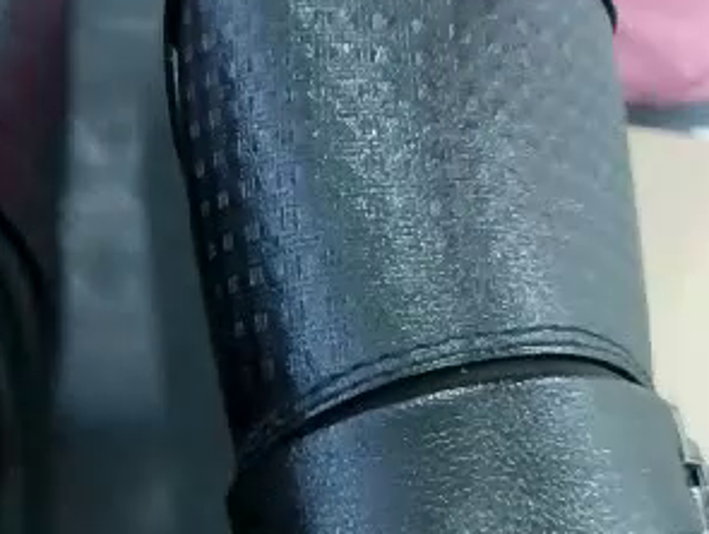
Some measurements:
1. For the spot at pixel <686, 328> and the spot at pixel <243, 232>, whose distance to the camera is larger?
A: the spot at pixel <686, 328>
B: the spot at pixel <243, 232>
A: the spot at pixel <686, 328>
2. Find the depth of the spot at pixel <505, 13>.
A: 66 millimetres
B: 113 millimetres
B: 113 millimetres
3. Let me know the depth of the spot at pixel <638, 159>.
A: 832 millimetres
B: 236 millimetres
C: 443 millimetres
C: 443 millimetres
4. dist the glossy black shoe at <412, 234> to the spot at pixel <638, 159>?
A: 131 millimetres
B: 221 millimetres
C: 375 millimetres
C: 375 millimetres
5. I need to know: is the spot at pixel <539, 15> nearer the camera than the spot at pixel <489, 390> is?
A: Yes
B: No
B: No
